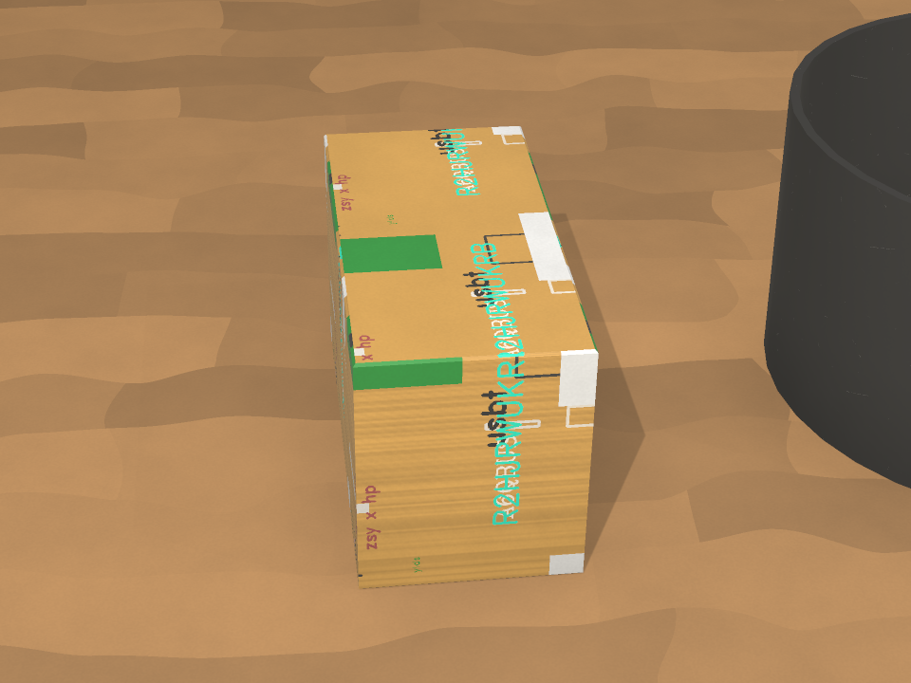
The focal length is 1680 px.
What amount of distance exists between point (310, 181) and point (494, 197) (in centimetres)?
18.5

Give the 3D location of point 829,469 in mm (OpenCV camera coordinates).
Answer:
(117, 40, 524)

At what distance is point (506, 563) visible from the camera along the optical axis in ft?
1.561

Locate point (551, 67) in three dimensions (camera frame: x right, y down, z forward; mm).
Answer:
(44, -126, 771)

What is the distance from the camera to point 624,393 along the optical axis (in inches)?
21.92

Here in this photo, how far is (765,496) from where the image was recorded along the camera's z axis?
51.2cm

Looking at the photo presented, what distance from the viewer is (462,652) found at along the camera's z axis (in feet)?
1.493

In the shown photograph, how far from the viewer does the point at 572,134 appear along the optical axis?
715mm

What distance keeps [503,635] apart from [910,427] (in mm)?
142

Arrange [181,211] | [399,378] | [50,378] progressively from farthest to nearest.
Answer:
[181,211], [50,378], [399,378]

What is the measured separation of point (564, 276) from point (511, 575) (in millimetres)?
86

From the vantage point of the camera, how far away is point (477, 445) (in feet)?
1.480

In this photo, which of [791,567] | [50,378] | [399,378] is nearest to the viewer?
[399,378]

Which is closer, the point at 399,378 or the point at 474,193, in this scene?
the point at 399,378

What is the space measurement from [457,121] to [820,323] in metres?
0.248

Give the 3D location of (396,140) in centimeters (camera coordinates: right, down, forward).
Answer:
(-1.9, -6.4, 53.8)

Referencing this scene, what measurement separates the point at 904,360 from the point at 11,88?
0.430 meters

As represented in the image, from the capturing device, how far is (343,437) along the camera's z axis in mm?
527

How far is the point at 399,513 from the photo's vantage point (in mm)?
461

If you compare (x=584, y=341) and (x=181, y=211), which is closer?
(x=584, y=341)

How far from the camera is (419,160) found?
526mm

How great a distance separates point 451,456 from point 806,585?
11.1 cm

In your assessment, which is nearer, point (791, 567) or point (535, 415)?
point (535, 415)
